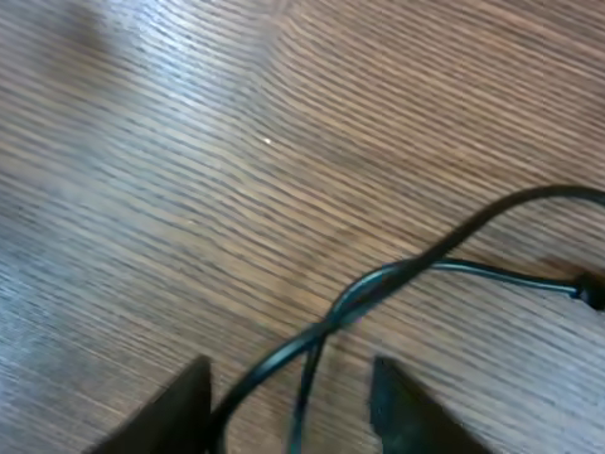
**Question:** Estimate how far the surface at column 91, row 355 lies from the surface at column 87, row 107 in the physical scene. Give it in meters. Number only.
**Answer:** 0.075

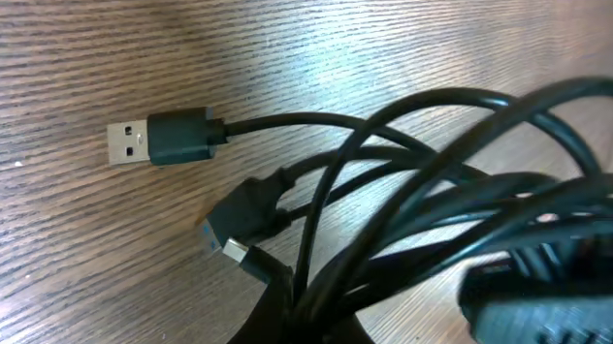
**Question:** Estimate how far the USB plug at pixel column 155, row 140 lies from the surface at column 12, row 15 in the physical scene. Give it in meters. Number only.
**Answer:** 0.043

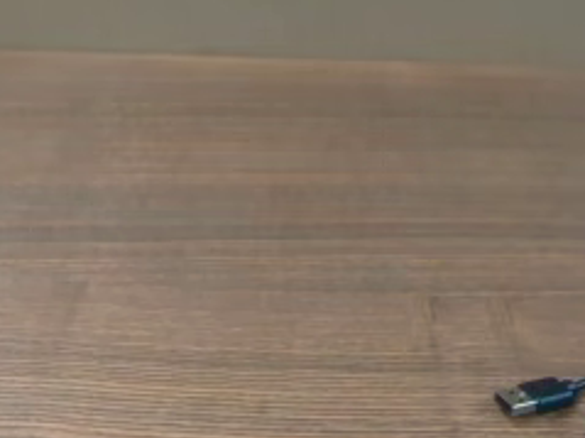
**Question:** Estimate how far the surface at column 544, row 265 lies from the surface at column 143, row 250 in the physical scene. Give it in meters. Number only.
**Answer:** 0.204

